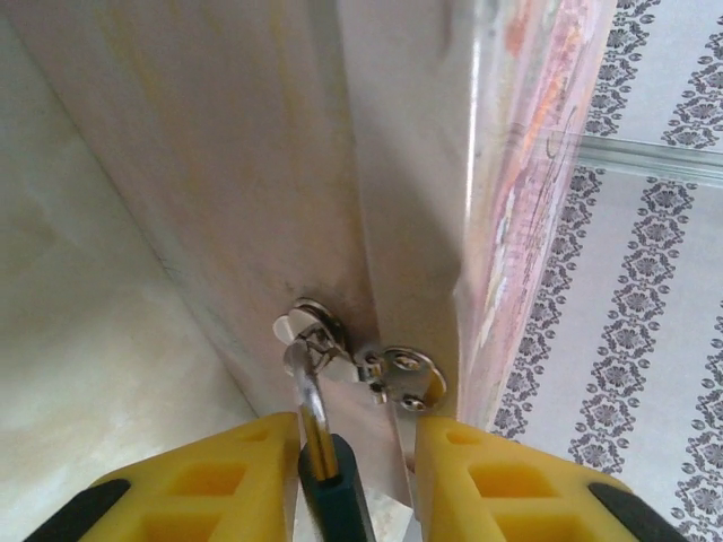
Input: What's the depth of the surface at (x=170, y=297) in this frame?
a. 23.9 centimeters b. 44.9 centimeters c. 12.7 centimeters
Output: c. 12.7 centimeters
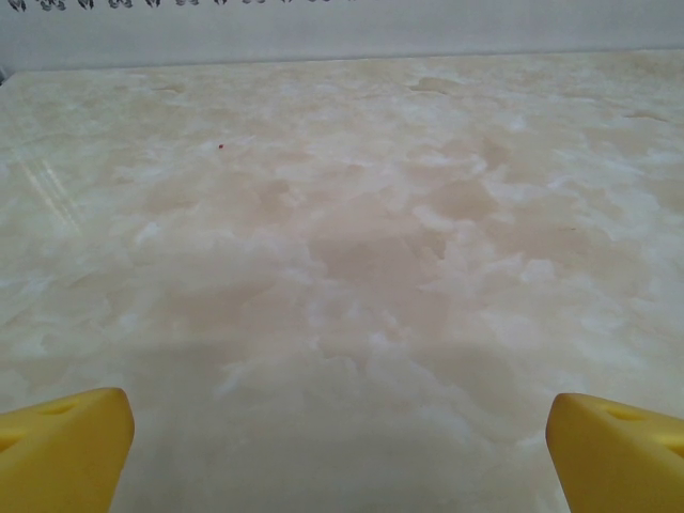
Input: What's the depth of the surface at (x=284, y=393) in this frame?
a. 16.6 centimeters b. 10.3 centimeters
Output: a. 16.6 centimeters
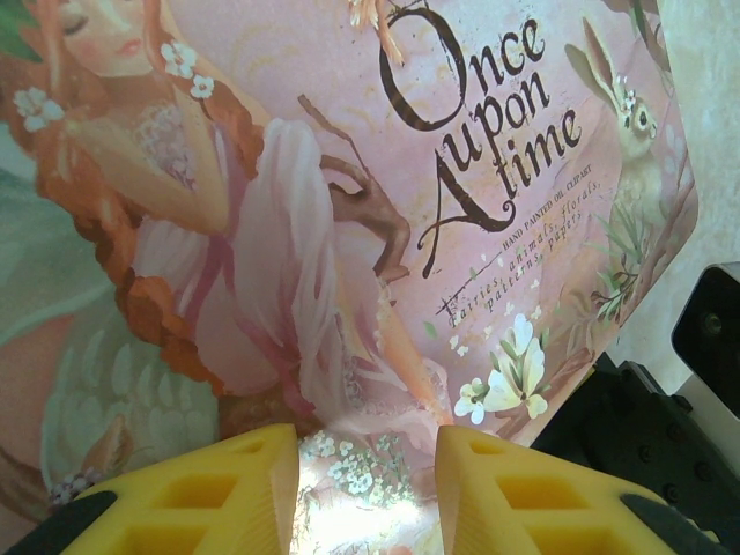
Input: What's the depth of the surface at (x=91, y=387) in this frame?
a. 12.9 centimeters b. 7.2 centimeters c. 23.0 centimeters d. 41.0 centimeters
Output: b. 7.2 centimeters
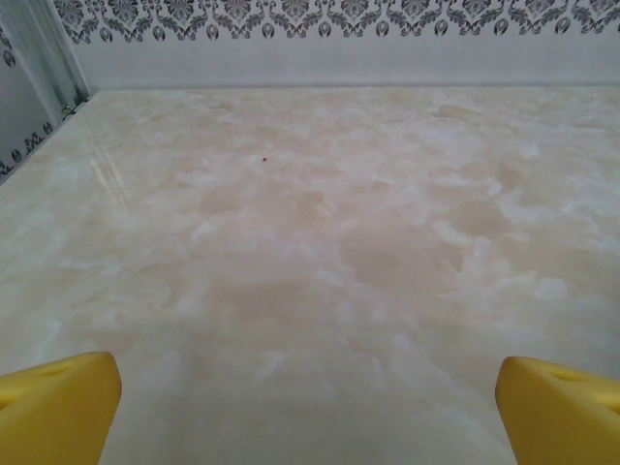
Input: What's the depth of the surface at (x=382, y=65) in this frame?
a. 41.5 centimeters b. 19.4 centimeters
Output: a. 41.5 centimeters
